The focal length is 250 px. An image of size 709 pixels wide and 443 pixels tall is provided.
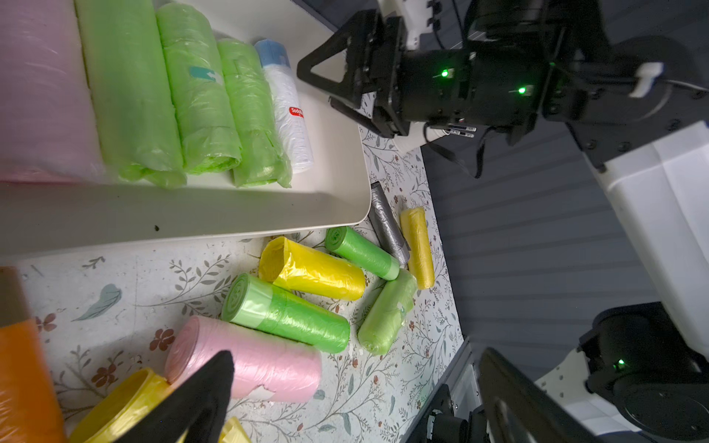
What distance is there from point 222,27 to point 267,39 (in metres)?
0.053

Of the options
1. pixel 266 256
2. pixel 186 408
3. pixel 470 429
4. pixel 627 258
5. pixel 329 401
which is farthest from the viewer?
pixel 627 258

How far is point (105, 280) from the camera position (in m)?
0.184

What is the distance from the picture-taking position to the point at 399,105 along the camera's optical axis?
0.698 ft

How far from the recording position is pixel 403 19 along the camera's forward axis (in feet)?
0.614

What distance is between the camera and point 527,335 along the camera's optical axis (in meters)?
0.627

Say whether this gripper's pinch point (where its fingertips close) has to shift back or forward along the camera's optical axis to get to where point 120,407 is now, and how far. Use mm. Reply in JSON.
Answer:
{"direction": "forward", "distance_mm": 57}

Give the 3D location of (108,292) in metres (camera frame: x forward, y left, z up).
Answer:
(0.184, 0.182, -0.049)

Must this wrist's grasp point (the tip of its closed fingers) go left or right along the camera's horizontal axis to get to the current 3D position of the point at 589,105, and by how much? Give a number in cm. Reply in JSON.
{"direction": "right", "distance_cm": 14.8}

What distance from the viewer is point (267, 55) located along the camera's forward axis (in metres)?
0.296

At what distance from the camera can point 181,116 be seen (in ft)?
0.682

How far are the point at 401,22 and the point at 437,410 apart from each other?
0.580m

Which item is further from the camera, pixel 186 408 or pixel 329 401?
pixel 329 401

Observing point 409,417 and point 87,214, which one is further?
point 409,417

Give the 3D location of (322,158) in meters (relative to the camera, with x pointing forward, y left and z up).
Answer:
(0.380, 0.048, 0.090)

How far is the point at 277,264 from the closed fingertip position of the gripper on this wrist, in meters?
0.179

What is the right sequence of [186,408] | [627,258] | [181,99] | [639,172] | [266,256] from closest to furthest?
1. [186,408]
2. [639,172]
3. [181,99]
4. [266,256]
5. [627,258]

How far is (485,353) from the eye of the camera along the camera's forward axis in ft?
0.298

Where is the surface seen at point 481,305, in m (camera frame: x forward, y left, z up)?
(0.691, -0.355, -0.220)

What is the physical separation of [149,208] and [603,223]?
0.775 meters

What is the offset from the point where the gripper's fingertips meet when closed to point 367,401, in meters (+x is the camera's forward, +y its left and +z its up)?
(0.270, -0.021, -0.197)

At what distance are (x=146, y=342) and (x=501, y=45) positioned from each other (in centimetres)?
33.9

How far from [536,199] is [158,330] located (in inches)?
28.82

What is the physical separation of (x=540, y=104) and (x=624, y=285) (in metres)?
0.585

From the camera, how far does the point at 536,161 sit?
595mm

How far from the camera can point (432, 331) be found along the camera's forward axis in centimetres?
56.0
